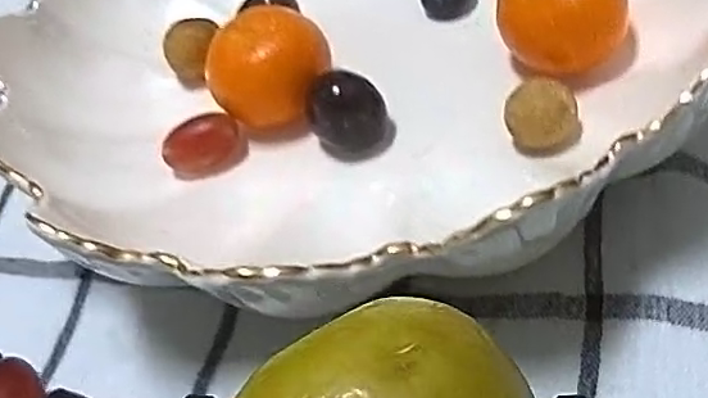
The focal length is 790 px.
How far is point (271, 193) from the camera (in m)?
0.27
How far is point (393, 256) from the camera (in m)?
0.18
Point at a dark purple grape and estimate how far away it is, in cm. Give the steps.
Pixel: (346, 112)
Edge pixels: (326, 72), (367, 153)
Span in pixels = √((367 - 326)² + (153 - 72)²) = 91 px
Actual span ≈ 3.0 cm
Distance from the camera = focal length · actual span / span in pixels = 790 · 3.0 / 91 = 26.0 cm
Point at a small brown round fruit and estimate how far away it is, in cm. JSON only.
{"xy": [539, 112], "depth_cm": 23.6}
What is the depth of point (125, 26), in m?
0.32
